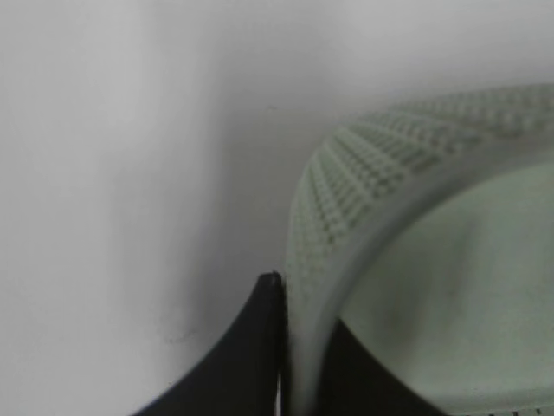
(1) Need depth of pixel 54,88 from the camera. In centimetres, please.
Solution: 18.1
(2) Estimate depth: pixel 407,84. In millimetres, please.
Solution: 190
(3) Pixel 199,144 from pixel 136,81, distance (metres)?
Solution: 0.037
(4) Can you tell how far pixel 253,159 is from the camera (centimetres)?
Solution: 19.8
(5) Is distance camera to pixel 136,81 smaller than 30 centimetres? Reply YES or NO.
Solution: YES
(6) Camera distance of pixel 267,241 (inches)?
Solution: 8.4
